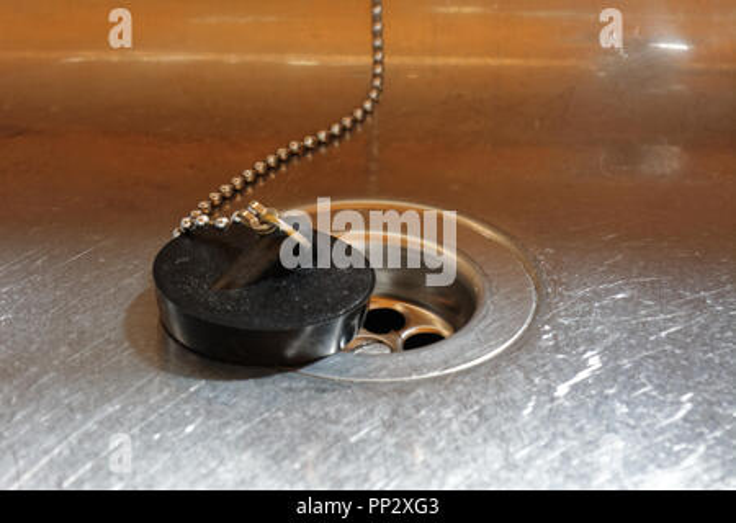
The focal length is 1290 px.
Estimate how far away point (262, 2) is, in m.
0.388
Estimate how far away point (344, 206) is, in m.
0.323
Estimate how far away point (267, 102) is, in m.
0.370
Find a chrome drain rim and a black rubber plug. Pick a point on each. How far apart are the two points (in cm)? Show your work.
Chrome drain rim: pixel (478, 332), depth: about 27.3 cm
Black rubber plug: pixel (255, 299), depth: about 25.8 cm
Difference across the image: about 4.6 cm
Depth difference = 27.3 - 25.8 = 1.5 cm
Distance = sqrt(difference across the image^2 + depth difference^2) = sqrt(4.6^2 + 1.5^2) = 4.8 cm
